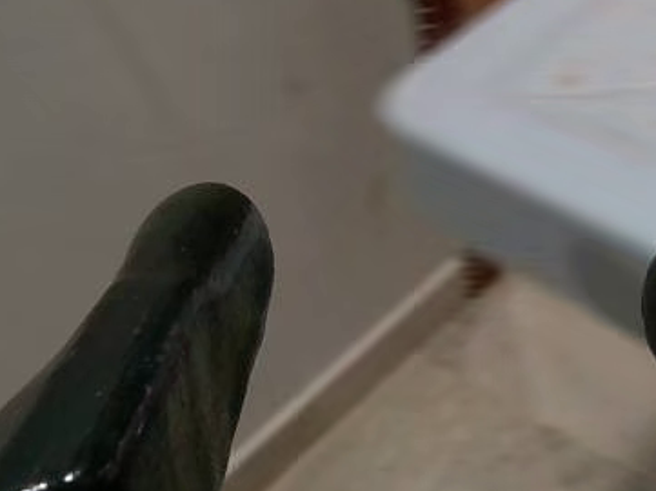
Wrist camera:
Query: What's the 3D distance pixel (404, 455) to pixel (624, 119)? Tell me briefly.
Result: That's roughly 80.7 cm.
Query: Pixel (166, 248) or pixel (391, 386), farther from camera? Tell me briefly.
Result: pixel (391, 386)
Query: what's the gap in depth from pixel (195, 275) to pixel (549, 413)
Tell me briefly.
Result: 85.8 cm more distance.
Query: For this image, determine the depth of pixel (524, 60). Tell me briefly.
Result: Maybe 24.7 cm.
